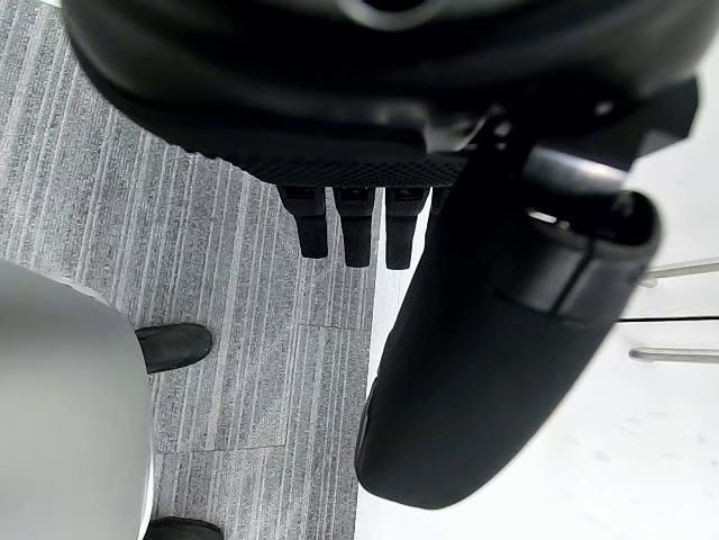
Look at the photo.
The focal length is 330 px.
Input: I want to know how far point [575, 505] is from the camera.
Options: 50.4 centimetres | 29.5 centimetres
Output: 29.5 centimetres
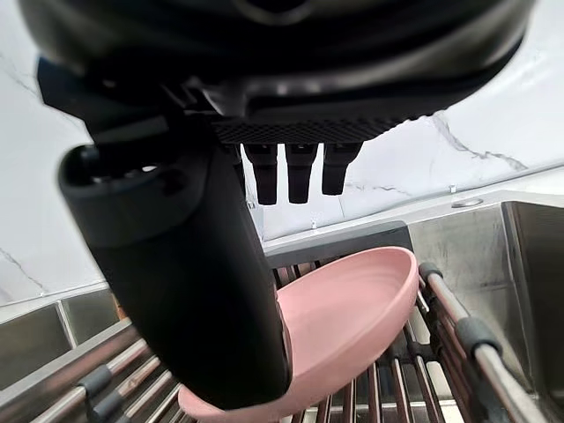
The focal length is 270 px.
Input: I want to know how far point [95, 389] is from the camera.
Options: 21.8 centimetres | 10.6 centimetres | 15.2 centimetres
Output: 15.2 centimetres
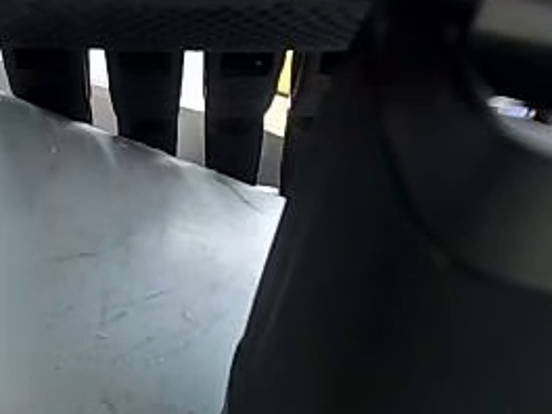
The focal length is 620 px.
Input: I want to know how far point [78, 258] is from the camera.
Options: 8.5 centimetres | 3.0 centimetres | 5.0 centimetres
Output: 8.5 centimetres
